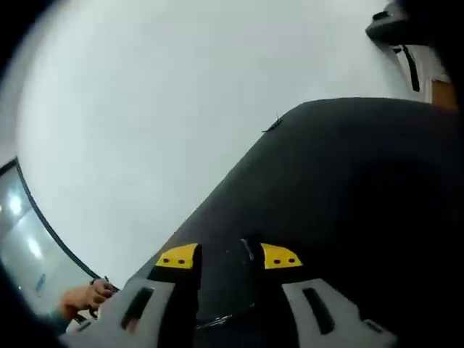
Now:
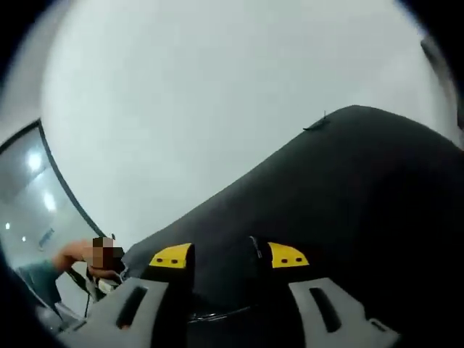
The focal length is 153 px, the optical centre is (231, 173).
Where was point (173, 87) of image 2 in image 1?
[149, 113]
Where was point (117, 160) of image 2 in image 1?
[101, 190]
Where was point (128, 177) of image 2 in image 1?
[114, 206]
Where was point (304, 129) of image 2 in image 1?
[264, 132]
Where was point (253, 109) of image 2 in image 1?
[219, 121]
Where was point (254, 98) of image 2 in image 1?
[218, 112]
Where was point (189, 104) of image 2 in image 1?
[165, 126]
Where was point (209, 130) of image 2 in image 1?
[184, 146]
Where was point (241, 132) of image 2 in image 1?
[212, 143]
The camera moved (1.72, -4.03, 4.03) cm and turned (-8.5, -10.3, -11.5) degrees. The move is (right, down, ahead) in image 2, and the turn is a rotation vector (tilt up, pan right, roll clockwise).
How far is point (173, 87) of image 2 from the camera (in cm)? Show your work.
Same point in image 1: (149, 113)
Lens distortion: too large to triangulate
Depth: about 26.1 cm
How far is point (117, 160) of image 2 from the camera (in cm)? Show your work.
Same point in image 1: (101, 190)
Lens distortion: too large to triangulate
Depth: about 39.2 cm
